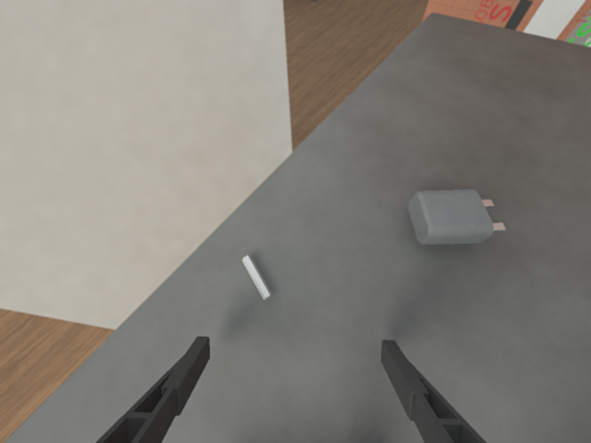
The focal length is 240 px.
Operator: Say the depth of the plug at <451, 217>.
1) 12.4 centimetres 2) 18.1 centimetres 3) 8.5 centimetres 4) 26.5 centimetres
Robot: 2
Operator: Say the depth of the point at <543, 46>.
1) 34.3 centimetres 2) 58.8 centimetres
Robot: 1
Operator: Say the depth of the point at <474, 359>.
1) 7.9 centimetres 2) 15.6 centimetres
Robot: 2
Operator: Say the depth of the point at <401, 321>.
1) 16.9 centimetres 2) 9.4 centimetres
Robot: 1
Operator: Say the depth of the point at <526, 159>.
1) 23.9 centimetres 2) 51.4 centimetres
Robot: 1
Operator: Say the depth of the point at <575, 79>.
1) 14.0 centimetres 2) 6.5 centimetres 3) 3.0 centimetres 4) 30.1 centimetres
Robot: 4
